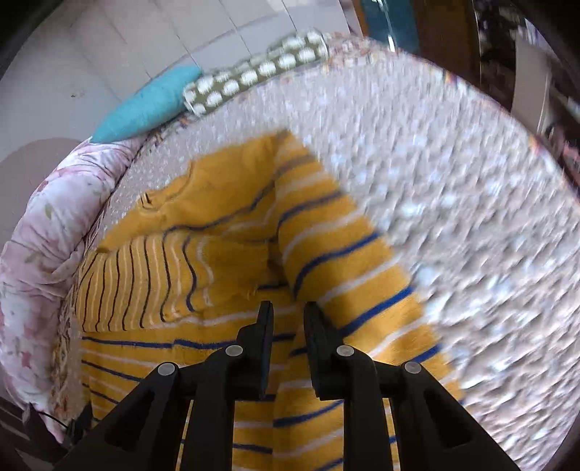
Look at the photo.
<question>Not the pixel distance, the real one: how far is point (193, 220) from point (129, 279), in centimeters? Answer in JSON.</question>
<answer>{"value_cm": 11.4}</answer>
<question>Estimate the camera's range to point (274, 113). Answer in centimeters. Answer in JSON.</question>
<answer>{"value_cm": 33.6}</answer>
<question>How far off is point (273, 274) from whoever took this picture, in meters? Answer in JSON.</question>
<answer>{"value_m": 0.170}</answer>
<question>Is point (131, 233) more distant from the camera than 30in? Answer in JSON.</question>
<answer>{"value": false}</answer>
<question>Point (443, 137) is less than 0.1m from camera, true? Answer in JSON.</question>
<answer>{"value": false}</answer>
